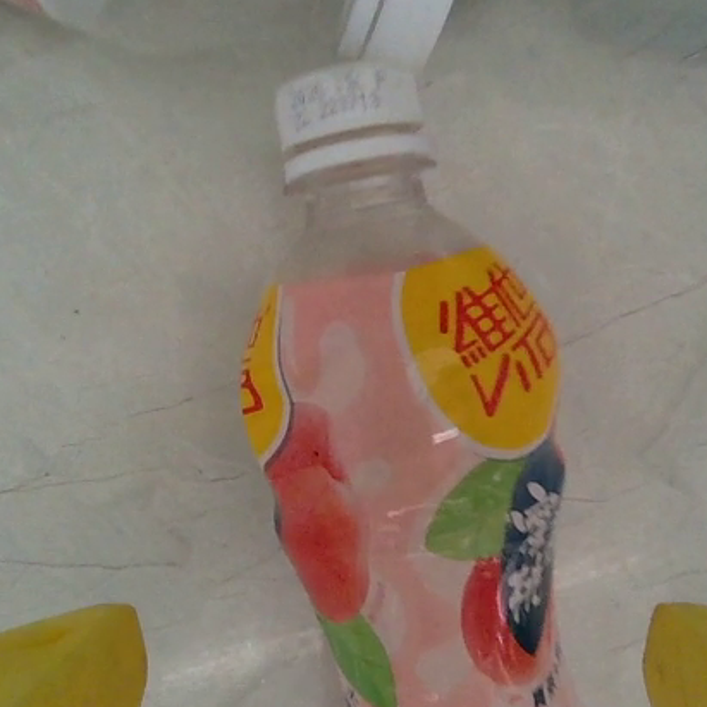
The gripper's remaining advance to be level with the white cap at [348, 116] is 0.070 metres.
The in-plane displacement between the gripper axis and the white cap at [348, 116] amounts to 0.008 metres to the left and 0.062 metres up.
The remaining forward travel before the fingers are even with the pink bottle at [417, 537] is 0.032 metres.
To line the gripper up with the pink bottle at [417, 537], it needs to move 0.004 metres to the right.
